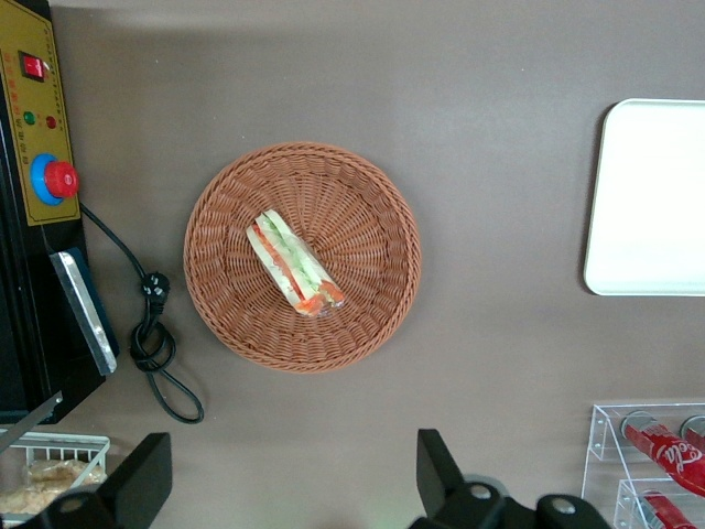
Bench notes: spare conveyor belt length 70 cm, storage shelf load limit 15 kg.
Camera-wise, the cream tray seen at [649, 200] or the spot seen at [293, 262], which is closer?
The spot seen at [293, 262] is closest.

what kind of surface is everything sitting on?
Everything is on a plain, smooth grey tabletop.

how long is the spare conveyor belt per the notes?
70 cm

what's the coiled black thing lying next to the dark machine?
It's a power cord with a plug, bundled up on itself.

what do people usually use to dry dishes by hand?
A dish towel

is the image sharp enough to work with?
Yes, it's mostly in focus with fairly even lighting and soft shadows.

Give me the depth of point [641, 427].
Approximately 0.63 m.

